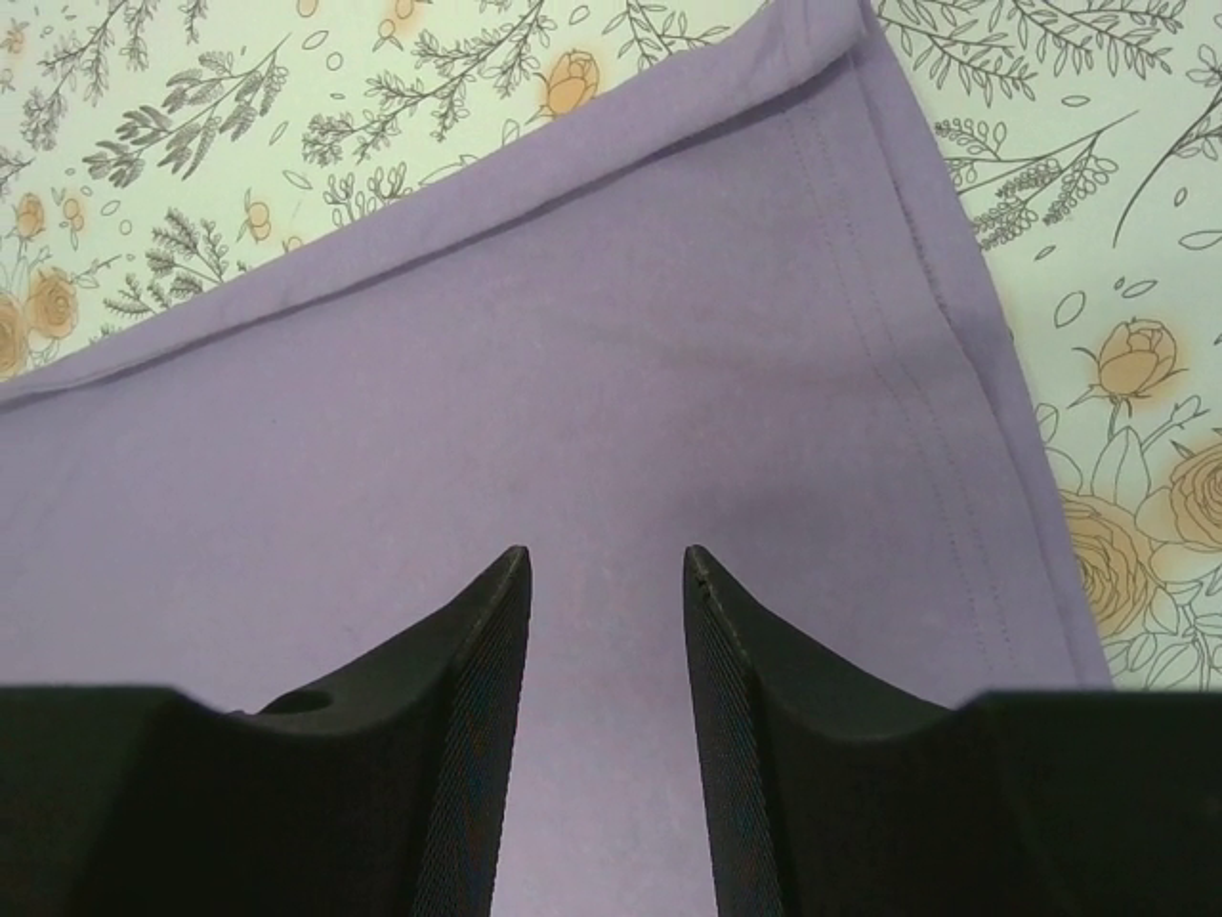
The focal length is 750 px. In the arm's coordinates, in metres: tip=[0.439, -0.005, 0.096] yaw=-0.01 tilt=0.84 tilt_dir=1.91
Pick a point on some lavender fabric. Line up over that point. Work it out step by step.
Lavender fabric: at (697, 316)
Going straight down, the gripper lands at: (706, 506)
Error right in the image ~ -0.004 m
Error up in the image ~ 0.056 m
Image right, in the arm's axes = (cos(yaw), sin(yaw)) = (cos(-0.01), sin(-0.01)) = (1.000, -0.010)
Image up, in the arm's axes = (-sin(yaw), cos(yaw)) = (0.010, 1.000)
Move = error right * image right + error up * image up = -0.004 * (1.000, -0.010) + 0.056 * (0.010, 1.000) = (-0.003, 0.056) m
Target = tip + move = (0.439, -0.005) + (-0.003, 0.056) = (0.436, 0.051) m
Distance to move = sqrt((-0.003)**2 + 0.056**2) = 0.056 m
Already lined up (within 0.02 m)? 0.056 >= 0.02, so no
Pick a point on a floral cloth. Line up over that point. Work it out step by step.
Floral cloth: at (188, 138)
Going straight down, the gripper lands at: (706, 506)
Error right in the image ~ -0.201 m
Error up in the image ~ 0.129 m
Image right, in the arm's axes = (cos(yaw), sin(yaw)) = (cos(-0.01), sin(-0.01)) = (1.000, -0.010)
Image up, in the arm's axes = (-sin(yaw), cos(yaw)) = (0.010, 1.000)
Move = error right * image right + error up * image up = -0.201 * (1.000, -0.010) + 0.129 * (0.010, 1.000) = (-0.200, 0.131) m
Target = tip + move = (0.439, -0.005) + (-0.200, 0.131) = (0.239, 0.126) m
Distance to move = sqrt((-0.200)**2 + 0.131**2) = 0.239 m
Already lined up (within 0.02 m)? 0.239 >= 0.02, so no
